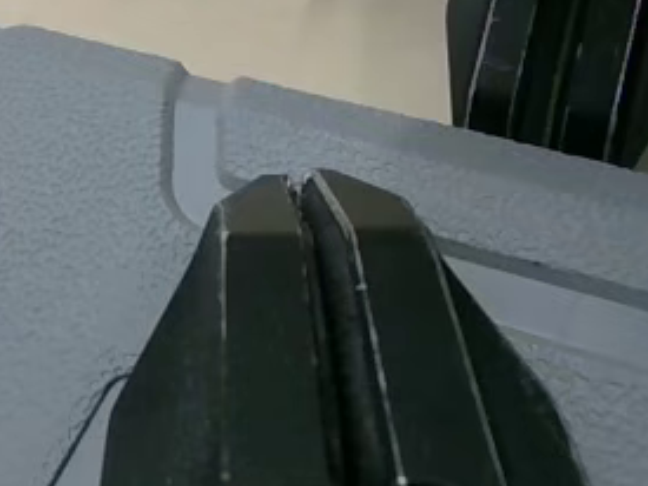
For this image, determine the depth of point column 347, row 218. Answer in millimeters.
approx. 78 millimeters

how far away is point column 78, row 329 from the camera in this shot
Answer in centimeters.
approx. 10.3 centimeters

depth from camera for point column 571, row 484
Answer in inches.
approx. 2.4 inches

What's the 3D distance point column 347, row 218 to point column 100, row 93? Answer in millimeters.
approx. 58 millimeters

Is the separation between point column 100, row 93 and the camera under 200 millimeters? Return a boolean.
true

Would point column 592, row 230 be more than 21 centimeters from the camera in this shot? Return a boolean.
false

